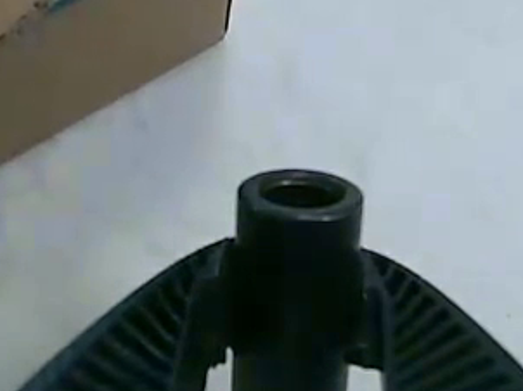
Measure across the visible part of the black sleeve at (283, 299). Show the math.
True size ~ 2.1 cm
Endpoints: (232, 299), (364, 299)
Apparent size = 364 - 232 = 132 px
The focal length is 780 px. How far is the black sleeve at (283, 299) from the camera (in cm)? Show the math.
Distance = focal length * true size / apparent size = 780 * 2.1 / 132 = 12.4 cm
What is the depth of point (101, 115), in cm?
19.3
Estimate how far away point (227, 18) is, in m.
0.197
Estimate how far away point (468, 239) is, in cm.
19.5
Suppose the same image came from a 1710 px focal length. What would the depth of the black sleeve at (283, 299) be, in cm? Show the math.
Distance = focal length * true size / apparent size = 1710 * 2.1 / 132 = 27.2 cm
